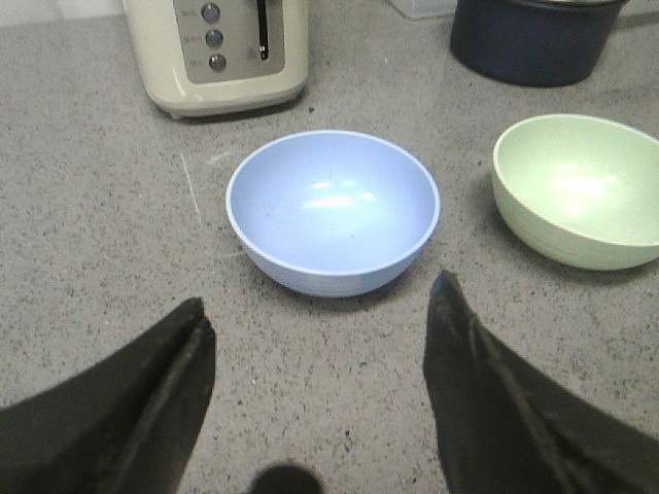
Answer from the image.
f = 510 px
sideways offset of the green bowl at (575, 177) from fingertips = 19 centimetres to the right
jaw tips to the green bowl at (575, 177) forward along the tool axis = 27 centimetres
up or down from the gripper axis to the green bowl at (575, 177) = down
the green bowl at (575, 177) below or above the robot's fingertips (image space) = above
